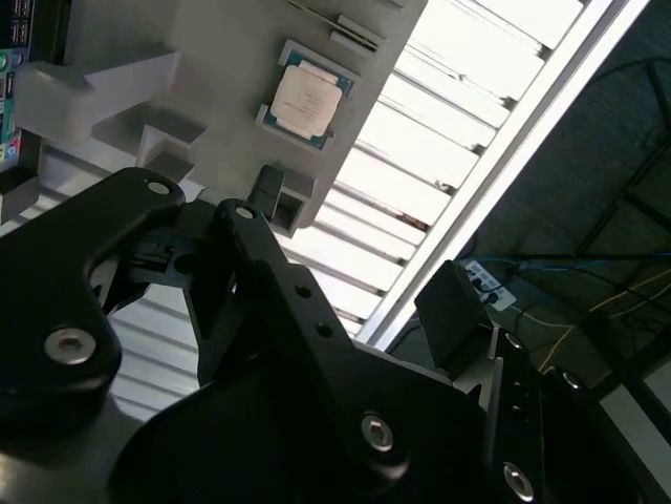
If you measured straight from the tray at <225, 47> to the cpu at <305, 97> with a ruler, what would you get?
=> roughly 0.066 meters
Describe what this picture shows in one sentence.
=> A black robotic gripper is seen close up above a grey fixture holding a computer processor, with a white slatted surface beneath and cables on the dark floor to the right.
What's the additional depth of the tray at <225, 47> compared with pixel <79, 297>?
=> roughly 0.229 meters
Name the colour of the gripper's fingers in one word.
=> Black
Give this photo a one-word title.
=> Robotics
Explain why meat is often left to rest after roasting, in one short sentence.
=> Resting helps the meat hold on to its juices when it is cut.
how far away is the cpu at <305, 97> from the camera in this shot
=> roughly 0.295 meters
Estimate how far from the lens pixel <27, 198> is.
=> roughly 0.333 meters
